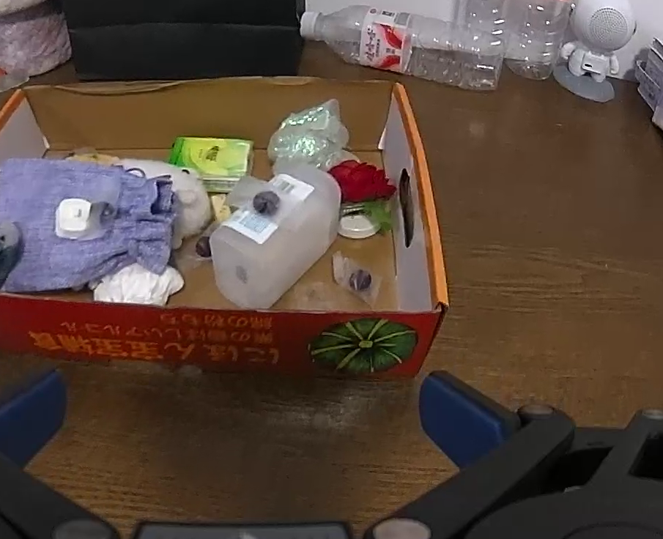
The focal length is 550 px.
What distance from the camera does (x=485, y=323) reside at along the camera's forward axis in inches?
14.29

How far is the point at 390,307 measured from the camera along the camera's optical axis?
0.362 m

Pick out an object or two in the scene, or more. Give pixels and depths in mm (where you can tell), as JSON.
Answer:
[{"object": "red flower", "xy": [359, 183], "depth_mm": 373}, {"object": "green packet", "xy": [209, 157], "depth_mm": 426}, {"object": "clear plastic jar", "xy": [280, 238]}, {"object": "pale green crinkled bag", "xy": [308, 135], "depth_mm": 402}]

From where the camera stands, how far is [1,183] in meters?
0.331

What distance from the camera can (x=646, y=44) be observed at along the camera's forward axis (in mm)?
590

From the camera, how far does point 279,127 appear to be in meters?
0.412

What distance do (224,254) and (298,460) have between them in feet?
0.422

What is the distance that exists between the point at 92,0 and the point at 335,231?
37.9 cm

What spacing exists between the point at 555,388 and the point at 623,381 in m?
0.058

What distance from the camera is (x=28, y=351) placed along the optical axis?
0.314 metres

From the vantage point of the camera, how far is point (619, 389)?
1.090 ft

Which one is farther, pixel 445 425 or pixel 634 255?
pixel 634 255

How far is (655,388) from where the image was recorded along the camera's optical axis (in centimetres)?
33.3

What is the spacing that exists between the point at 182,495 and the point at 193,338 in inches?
3.49

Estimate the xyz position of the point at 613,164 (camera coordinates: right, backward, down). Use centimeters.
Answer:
(29.3, -49.9, -10.2)

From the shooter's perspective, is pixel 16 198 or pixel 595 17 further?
pixel 595 17

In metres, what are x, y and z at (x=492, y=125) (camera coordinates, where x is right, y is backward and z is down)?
(0.167, -0.523, -0.142)

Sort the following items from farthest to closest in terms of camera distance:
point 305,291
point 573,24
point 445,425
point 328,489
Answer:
point 573,24 > point 305,291 > point 328,489 > point 445,425
